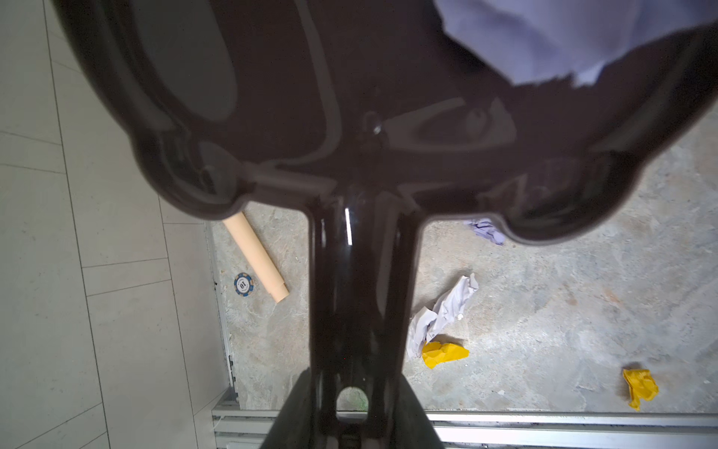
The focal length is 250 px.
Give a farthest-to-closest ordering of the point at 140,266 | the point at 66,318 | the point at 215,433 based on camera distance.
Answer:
the point at 215,433
the point at 140,266
the point at 66,318

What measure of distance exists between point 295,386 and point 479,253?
339mm

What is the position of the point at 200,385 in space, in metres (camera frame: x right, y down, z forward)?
(-0.280, 0.260, 0.479)

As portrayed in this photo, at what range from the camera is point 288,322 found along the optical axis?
1.448ft

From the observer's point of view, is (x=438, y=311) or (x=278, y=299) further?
(x=278, y=299)

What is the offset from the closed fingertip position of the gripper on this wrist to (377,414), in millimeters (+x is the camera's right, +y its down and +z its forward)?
(10, -4, -21)

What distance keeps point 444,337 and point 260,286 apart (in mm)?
319

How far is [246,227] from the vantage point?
43.0cm

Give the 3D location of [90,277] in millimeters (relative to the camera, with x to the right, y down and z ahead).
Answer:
(-359, 48, 350)

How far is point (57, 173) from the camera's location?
334mm

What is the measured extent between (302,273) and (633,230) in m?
0.450

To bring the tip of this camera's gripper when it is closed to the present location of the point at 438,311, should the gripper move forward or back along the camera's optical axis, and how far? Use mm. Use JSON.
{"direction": "forward", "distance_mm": 268}

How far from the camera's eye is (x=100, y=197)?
37.6 cm

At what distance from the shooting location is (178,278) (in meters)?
0.471

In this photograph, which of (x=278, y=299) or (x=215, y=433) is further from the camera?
(x=215, y=433)

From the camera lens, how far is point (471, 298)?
35.9 cm

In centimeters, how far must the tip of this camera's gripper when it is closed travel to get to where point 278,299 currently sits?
34.5

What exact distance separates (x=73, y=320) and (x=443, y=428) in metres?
0.532

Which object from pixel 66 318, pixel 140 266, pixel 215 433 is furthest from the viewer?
pixel 215 433

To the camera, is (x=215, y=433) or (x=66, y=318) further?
(x=215, y=433)

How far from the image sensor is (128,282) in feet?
1.290

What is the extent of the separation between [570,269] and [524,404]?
0.184 metres

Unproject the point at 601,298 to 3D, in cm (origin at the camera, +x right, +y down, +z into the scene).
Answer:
(32.4, 6.9, 31.8)

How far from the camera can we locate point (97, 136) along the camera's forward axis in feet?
1.255

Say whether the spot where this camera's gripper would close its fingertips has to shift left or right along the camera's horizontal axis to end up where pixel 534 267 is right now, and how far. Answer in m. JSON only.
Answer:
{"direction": "right", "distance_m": 0.253}

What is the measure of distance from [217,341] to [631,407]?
65.7cm

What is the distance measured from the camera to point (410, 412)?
0.072 metres
